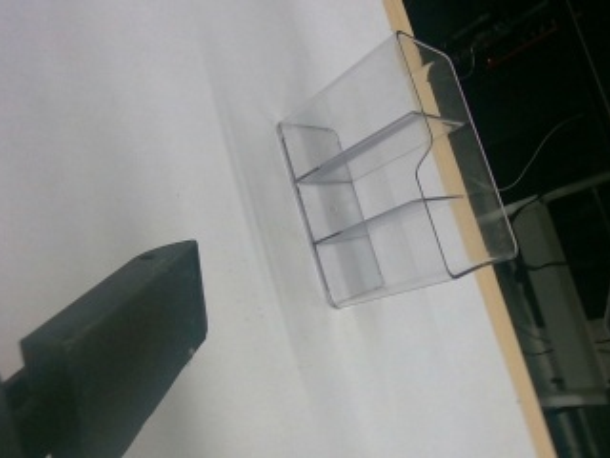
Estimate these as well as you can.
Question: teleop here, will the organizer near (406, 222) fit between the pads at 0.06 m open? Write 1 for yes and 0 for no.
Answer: 0

